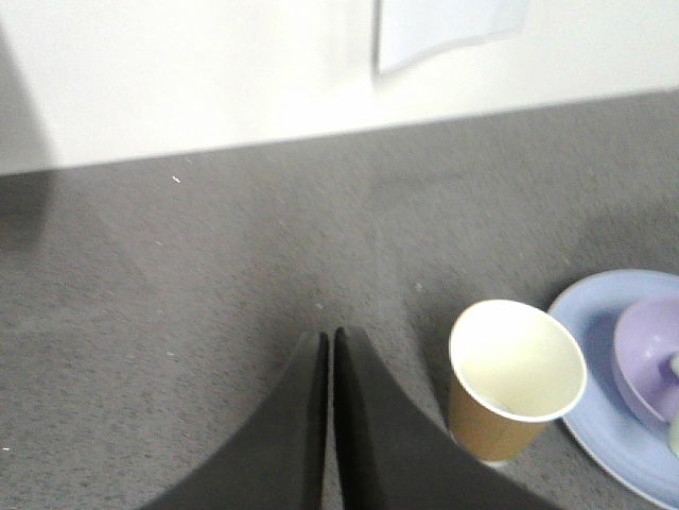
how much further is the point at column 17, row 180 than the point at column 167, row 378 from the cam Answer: about 190 mm
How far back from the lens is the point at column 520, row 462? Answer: about 416 mm
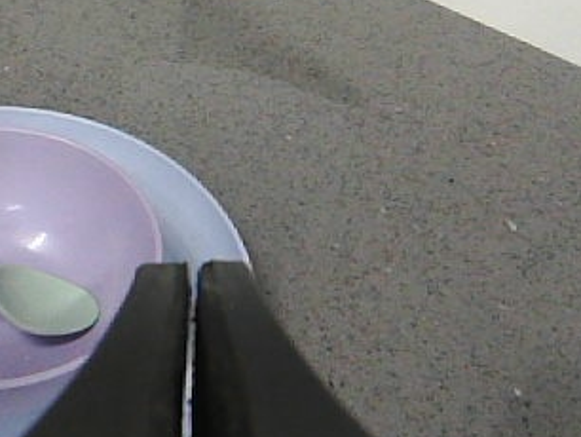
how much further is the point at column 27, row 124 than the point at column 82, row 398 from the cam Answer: about 379 mm
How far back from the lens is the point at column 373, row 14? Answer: about 653 mm
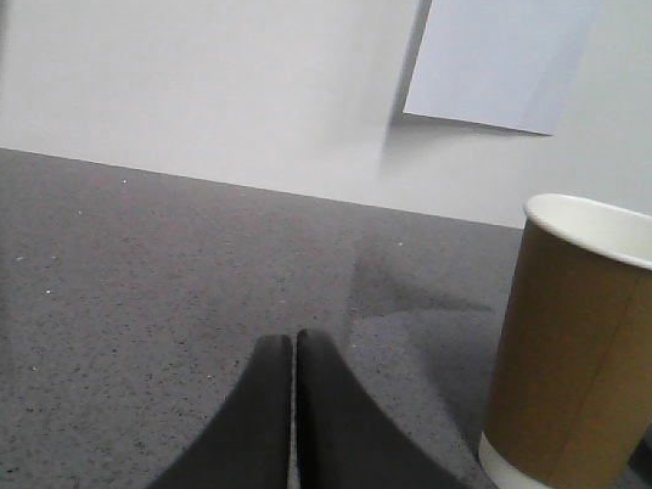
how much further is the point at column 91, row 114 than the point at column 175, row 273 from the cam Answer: about 208 mm
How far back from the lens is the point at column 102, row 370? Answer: about 302 mm
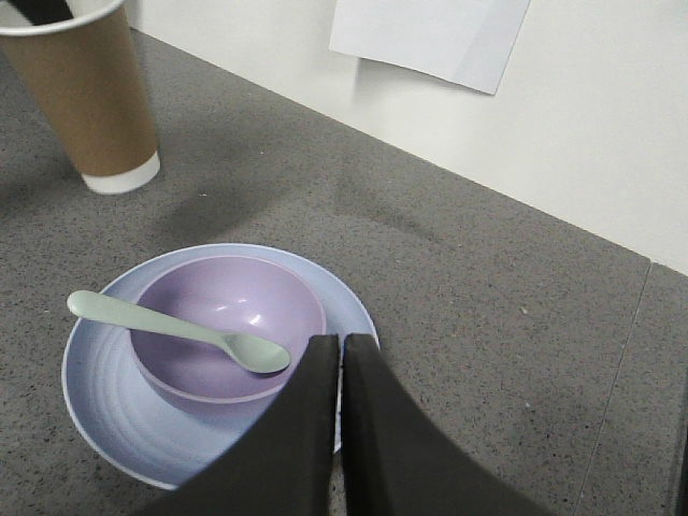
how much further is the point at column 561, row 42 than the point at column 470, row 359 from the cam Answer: about 97 mm
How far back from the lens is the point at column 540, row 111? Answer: about 592 mm
